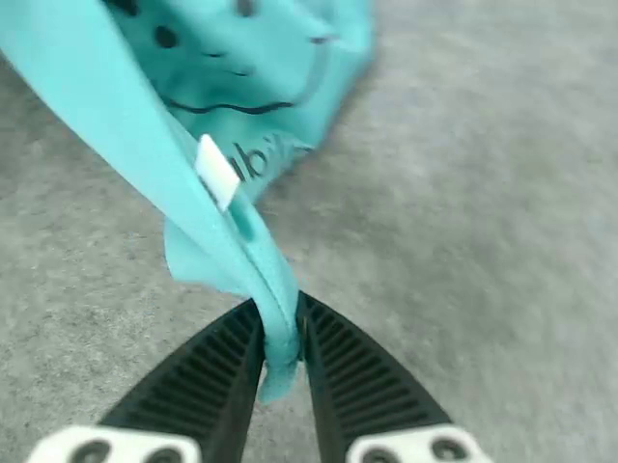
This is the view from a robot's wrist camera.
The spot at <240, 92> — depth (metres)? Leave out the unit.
0.194
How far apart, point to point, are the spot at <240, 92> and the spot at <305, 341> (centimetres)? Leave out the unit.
12.3
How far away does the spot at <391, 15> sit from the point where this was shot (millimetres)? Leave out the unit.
216
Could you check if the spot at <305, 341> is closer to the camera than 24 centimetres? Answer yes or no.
yes
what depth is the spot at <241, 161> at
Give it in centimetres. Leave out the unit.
20.0
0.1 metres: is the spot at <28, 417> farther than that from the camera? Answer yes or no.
yes
